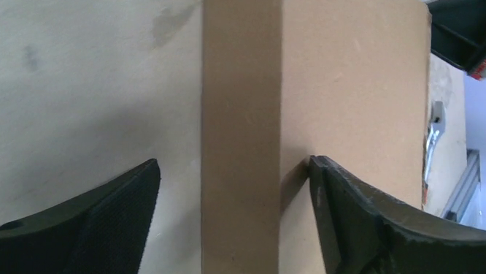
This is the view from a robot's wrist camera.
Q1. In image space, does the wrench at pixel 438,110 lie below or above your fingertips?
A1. above

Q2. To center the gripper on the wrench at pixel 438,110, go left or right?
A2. right

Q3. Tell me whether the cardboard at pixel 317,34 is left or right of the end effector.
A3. right

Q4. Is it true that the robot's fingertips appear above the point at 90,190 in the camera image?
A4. yes

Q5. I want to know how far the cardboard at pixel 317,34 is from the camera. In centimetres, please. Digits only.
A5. 15

